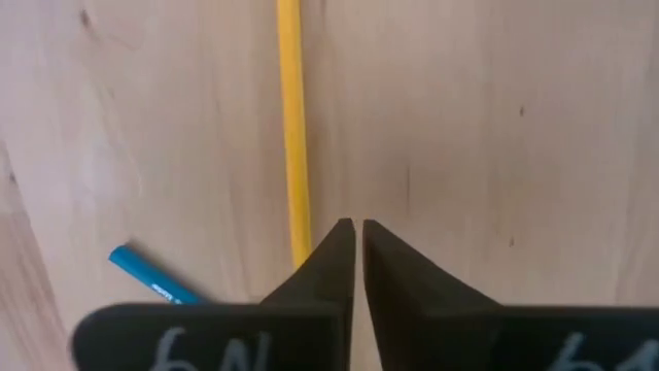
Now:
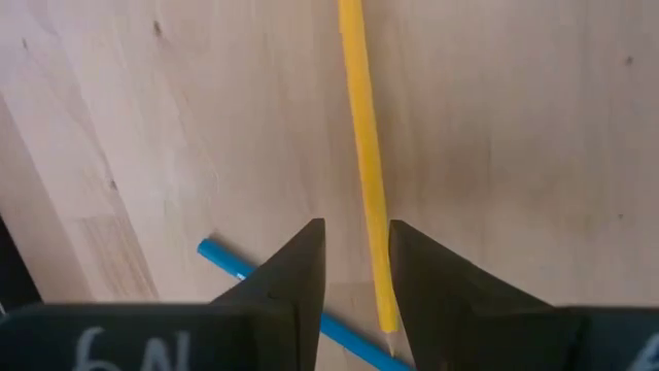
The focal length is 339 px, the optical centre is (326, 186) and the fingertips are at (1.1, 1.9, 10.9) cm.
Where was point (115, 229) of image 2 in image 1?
[9, 229]
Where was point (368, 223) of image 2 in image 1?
[292, 229]
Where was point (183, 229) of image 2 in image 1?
[95, 234]
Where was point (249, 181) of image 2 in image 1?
[173, 188]
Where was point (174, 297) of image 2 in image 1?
[76, 307]
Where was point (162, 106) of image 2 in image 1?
[83, 102]
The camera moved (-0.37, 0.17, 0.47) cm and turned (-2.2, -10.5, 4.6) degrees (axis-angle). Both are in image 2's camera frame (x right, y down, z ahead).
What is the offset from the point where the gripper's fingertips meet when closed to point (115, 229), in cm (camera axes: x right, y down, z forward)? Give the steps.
In image 1: (9, 229)
Lens distortion: small
Without the rotation = (9, 229) rotated by (2.2, 10.5, -4.6) degrees = (114, 231)
Shift in y = 231 - 229 = 2 px, too small to triangulate
Depth: about 16.5 cm
Right of the camera = (x - centre x) * depth / focal length = (115 - 326) * 16.5 / 339 = -10.3 cm
Down from the camera = (y - centre y) * depth / focal length = (229 - 186) * 16.5 / 339 = 2.1 cm
Offset = (right, down, depth) - fingertips = (-10.3, 2.1, 16.5) - (1.1, 1.9, 10.9) = (-11.4, 0.2, 5.6) cm
Between the fingers? no
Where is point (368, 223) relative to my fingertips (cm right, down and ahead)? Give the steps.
In image 1: (292, 229)
Lens distortion: small
Without the rotation = (292, 229) rotated by (2.2, 10.5, -4.6) degrees = (357, 216)
Shift in x = 357 - 368 = -11 px
Pixels from centre = 357 - 326 = 31 px
Depth = (focal length * move right - pixels from centre * move ahead) / shift = (339 * (-0.37) - 31 * 0.47) / (-11) = (-125.43 - 14.57) / (-11) = -140 / (-11) = 12.7 cm
Right of the camera = (x - centre x) * depth / focal length = (368 - 326) * 12.7 / 339 = 1.6 cm
Down from the camera = (y - centre y) * depth / focal length = (223 - 186) * 12.7 / 339 = 1.4 cm
Offset = (right, down, depth) - fingertips = (1.6, 1.4, 12.7) - (1.1, 1.9, 10.9) = (0.5, -0.5, 1.8) cm
Between the fingers? no
